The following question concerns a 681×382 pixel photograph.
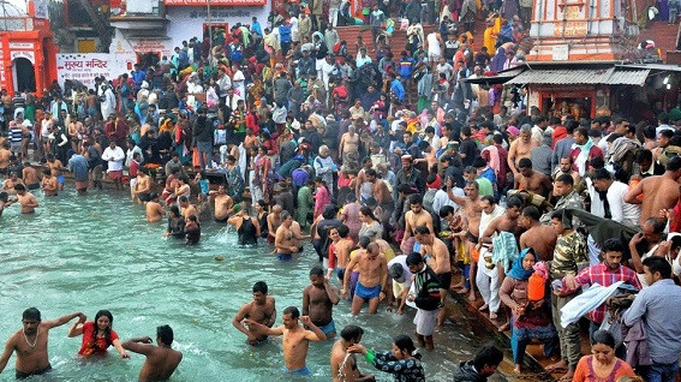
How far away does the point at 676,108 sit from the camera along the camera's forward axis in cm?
1439

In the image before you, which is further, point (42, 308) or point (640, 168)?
point (42, 308)

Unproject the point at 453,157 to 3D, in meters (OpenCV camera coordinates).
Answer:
(1.68, -0.49, 11.91)

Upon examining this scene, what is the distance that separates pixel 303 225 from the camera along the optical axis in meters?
14.5

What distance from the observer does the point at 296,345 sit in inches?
331

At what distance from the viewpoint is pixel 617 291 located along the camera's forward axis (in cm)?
672

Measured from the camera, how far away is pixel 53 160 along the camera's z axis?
20832mm

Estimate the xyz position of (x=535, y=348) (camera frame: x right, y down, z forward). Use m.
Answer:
(2.04, 1.66, 8.40)

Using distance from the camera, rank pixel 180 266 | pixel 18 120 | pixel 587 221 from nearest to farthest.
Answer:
pixel 587 221 < pixel 180 266 < pixel 18 120

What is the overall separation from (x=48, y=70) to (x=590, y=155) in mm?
23542

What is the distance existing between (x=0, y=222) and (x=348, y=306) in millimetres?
10169

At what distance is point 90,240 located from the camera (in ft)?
51.8

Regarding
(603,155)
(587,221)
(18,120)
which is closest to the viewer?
(587,221)

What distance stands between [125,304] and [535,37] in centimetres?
966

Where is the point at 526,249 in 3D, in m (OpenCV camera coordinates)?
(1.80, 0.56, 7.74)

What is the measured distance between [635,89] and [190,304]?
9.58m

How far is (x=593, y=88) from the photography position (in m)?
15.1

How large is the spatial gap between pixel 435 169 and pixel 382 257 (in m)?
3.00

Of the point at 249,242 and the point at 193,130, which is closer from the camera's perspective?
the point at 249,242

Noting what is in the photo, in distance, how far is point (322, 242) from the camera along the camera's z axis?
12.3 meters

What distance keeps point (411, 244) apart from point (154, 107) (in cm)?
1268

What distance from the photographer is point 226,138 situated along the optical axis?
1915 centimetres

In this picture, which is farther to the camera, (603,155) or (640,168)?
(603,155)
